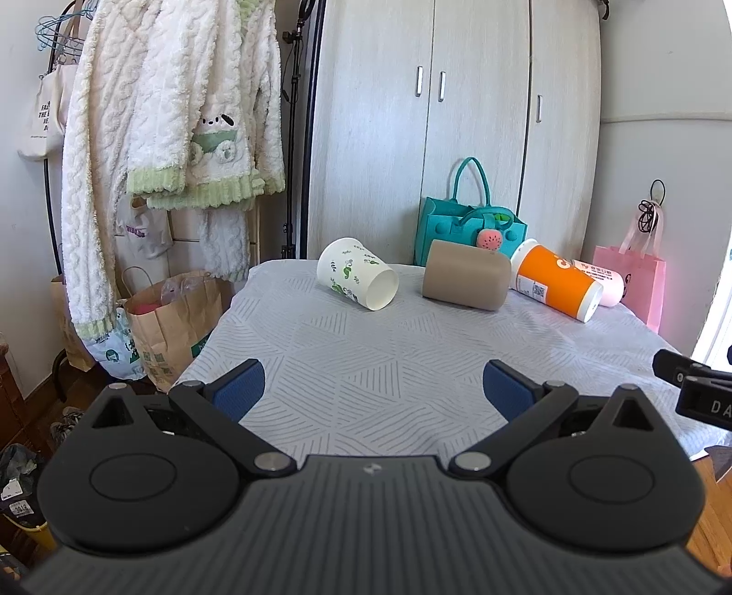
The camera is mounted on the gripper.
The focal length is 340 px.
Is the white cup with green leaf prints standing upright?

No, it's on its side.

Can you tell how much farther the camera is from the orange cup seen at column 555, row 289 than from the cloth-covered table seen at column 411, row 366? No need to be exact.

Approx. 13 cm

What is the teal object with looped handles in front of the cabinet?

It is a teal handbag.

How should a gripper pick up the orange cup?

Grip it gently across its sides so that it doesn't get crushed or roll away.

How do the point at column 385, row 337 and the tan cup seen at column 465, row 282 compare, which is closer to the camera?

The point at column 385, row 337

